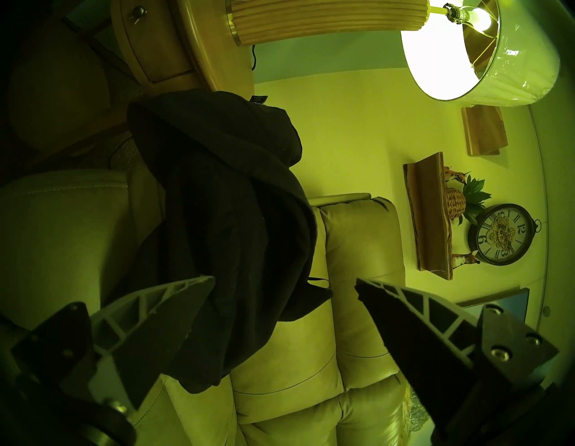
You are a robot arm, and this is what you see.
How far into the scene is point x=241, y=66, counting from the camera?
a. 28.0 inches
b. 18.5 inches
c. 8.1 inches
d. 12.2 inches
b
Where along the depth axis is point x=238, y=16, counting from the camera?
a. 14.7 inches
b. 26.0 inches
a
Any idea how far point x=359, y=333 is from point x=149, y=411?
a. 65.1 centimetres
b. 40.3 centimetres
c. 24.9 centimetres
a
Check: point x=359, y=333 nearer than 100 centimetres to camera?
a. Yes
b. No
a
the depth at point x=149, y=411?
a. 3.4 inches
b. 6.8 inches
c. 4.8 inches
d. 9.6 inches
d
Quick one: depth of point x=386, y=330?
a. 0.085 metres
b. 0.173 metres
a
